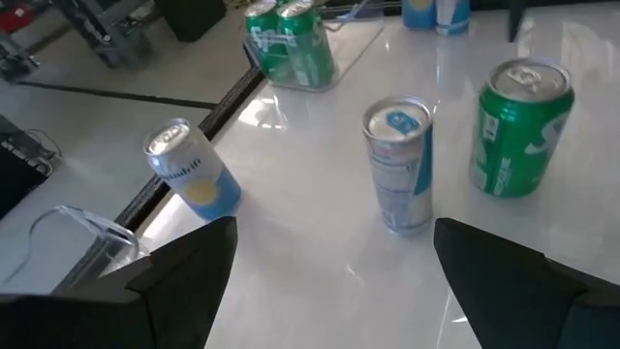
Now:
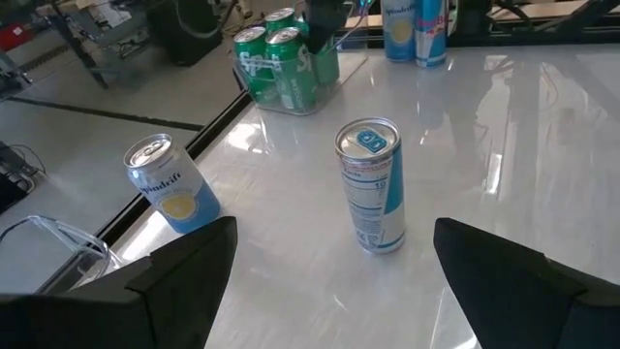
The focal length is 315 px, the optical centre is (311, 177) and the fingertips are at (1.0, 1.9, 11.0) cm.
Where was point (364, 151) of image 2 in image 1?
[394, 133]
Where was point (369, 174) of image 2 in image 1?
[399, 157]
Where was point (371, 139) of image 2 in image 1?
[401, 120]
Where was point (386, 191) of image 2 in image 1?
[416, 174]
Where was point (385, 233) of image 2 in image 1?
[412, 215]
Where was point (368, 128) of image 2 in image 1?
[398, 108]
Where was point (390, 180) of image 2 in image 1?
[421, 162]
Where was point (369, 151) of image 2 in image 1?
[399, 132]
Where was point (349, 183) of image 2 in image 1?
[377, 166]
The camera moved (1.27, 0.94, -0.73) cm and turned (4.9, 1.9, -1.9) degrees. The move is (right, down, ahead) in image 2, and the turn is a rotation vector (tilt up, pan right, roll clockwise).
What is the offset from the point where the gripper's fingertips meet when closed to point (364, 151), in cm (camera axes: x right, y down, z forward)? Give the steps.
In image 1: (394, 133)
Lens distortion: small
Without the rotation = (394, 133) rotated by (-4.9, -1.9, 1.9) degrees = (383, 163)
Parallax in x = 383 − 364 = 19 px
Pixels from centre = 383 − 311 = 72 px
Depth = (focal length × move right − pixels from centre × move ahead) ÷ parallax = (315 × 1.27 − 72 × (-0.73)) ÷ 19 = (400.05 − (-52.56)) ÷ 19 = 452.61 ÷ 19 = 23.8 cm
Right of the camera = (x − centre x) × depth ÷ focal length = (364 − 311) × 23.8 ÷ 315 = 4.0 cm
Down from the camera = (y − centre y) × depth ÷ focal length = (151 − 177) × 23.8 ÷ 315 = -2.0 cm
Offset = (right, down, depth) − fingertips = (4.0, -2.0, 23.8) − (1.0, 1.9, 11.0) = (3.0, -3.9, 12.8) cm
Would closing now pinch that exact spot? no
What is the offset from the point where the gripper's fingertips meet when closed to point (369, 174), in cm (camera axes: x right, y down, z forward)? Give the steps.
In image 1: (399, 157)
Lens distortion: small
Without the rotation = (399, 157) rotated by (-4.9, -1.9, 1.9) degrees = (388, 187)
Parallax in x = 388 − 369 = 19 px
Pixels from centre = 388 − 311 = 77 px
Depth = (focal length × move right − pixels from centre × move ahead) ÷ parallax = (315 × 1.27 − 77 × (-0.73)) ÷ 19 = (400.05 − (-56.21)) ÷ 19 = 456.26 ÷ 19 = 24.0 cm
Right of the camera = (x − centre x) × depth ÷ focal length = (369 − 311) × 24.0 ÷ 315 = 4.4 cm
Down from the camera = (y − centre y) × depth ÷ focal length = (174 − 177) × 24.0 ÷ 315 = -0.2 cm
Offset = (right, down, depth) − fingertips = (4.4, -0.2, 24.0) − (1.0, 1.9, 11.0) = (3.4, -2.1, 13.0) cm
Would closing now pinch that exact spot? no
